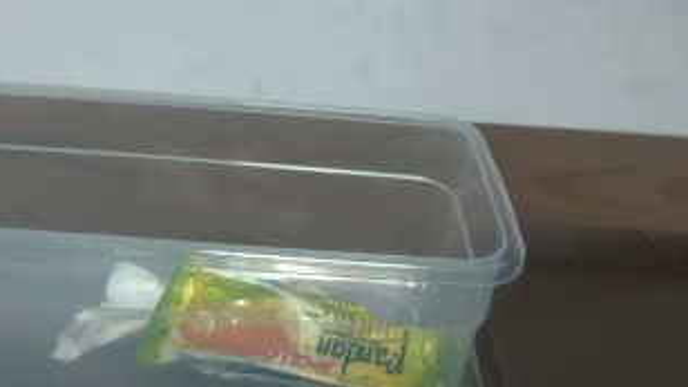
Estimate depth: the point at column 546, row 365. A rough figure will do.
roughly 360 millimeters

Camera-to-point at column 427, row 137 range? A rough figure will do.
roughly 358 millimeters

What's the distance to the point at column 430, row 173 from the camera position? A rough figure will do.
roughly 366 millimeters

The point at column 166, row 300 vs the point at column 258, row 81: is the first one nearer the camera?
yes

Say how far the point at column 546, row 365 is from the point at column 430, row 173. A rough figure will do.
roughly 112 millimeters

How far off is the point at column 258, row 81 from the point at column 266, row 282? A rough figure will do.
roughly 364 millimeters

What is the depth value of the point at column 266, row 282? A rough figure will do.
roughly 260 millimeters

